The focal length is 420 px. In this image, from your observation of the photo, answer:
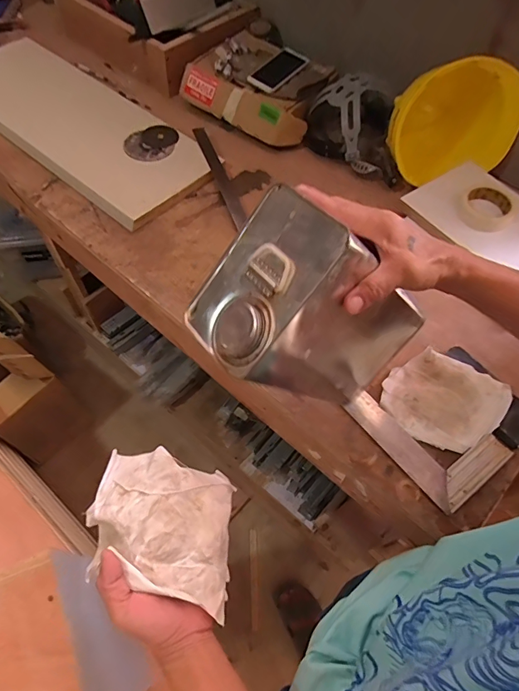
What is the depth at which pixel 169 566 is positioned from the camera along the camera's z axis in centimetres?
40.0

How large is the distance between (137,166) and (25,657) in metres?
0.817

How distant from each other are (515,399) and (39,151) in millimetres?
954

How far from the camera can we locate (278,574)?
1.267 m

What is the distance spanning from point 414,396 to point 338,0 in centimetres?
90.1

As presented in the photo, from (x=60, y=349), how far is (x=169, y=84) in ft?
3.440

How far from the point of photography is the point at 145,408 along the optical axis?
1.477m

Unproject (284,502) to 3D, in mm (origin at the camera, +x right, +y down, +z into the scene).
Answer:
(69, 433, 1109)

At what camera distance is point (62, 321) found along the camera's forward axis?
165.6 centimetres

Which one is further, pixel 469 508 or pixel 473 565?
pixel 469 508

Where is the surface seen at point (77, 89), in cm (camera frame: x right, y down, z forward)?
(-37.7, -52.2, 94.0)

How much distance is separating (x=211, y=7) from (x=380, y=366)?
866 millimetres

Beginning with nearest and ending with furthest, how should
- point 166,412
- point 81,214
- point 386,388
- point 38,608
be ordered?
1. point 38,608
2. point 386,388
3. point 81,214
4. point 166,412

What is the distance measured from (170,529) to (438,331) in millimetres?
539

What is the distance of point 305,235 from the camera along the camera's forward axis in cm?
36.5

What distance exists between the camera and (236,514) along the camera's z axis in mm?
1394

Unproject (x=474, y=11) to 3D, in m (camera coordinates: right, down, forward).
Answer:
(0.397, -0.608, 0.865)

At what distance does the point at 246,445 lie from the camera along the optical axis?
1.170 metres

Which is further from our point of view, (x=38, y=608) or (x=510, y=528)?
(x=38, y=608)

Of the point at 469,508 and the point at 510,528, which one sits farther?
the point at 469,508

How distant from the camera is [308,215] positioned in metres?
0.367

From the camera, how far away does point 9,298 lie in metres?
1.751

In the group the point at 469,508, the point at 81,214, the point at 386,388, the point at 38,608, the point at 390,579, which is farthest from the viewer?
the point at 81,214
